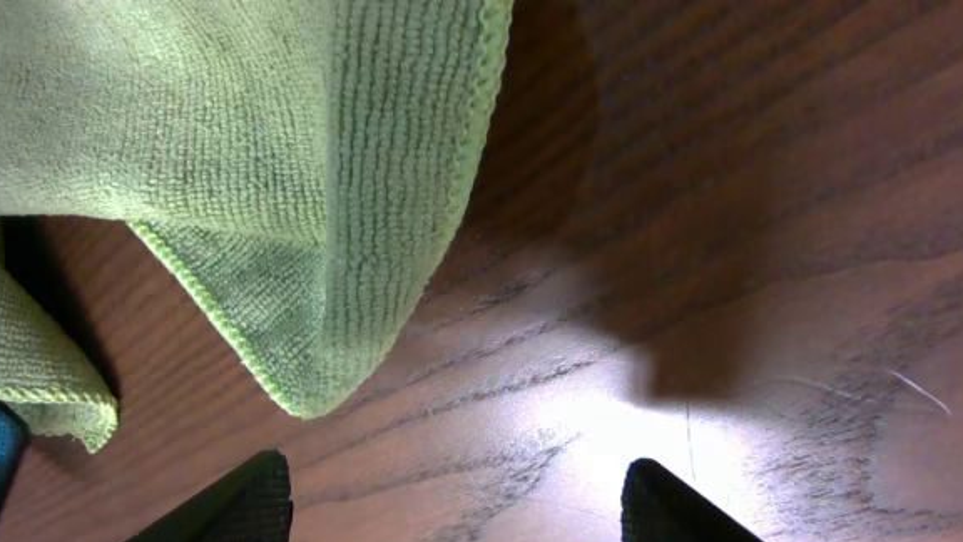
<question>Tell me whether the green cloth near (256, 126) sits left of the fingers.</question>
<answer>Yes.</answer>
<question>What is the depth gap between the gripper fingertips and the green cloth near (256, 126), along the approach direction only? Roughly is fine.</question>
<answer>Around 0.04 meters forward.</answer>
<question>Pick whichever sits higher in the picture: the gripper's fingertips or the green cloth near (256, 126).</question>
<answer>In the picture, the green cloth near (256, 126) appears higher than the gripper's fingertips.</answer>
